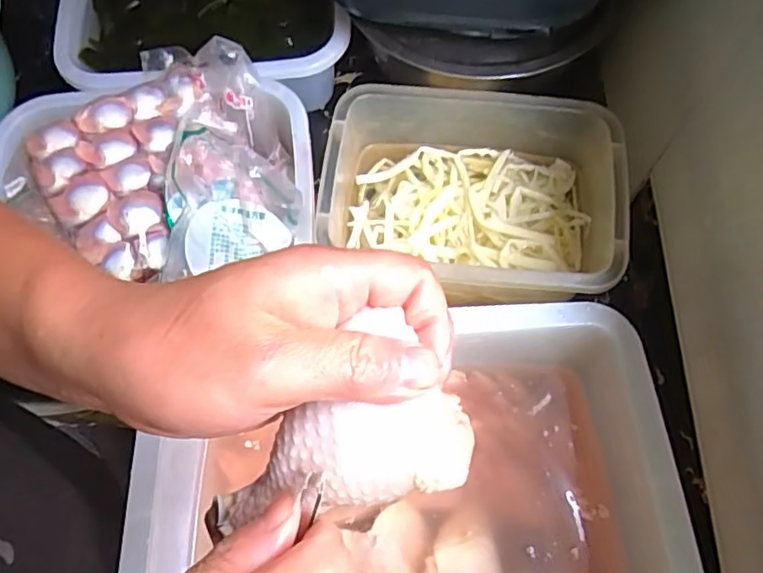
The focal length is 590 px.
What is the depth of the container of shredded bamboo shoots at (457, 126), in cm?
53.4
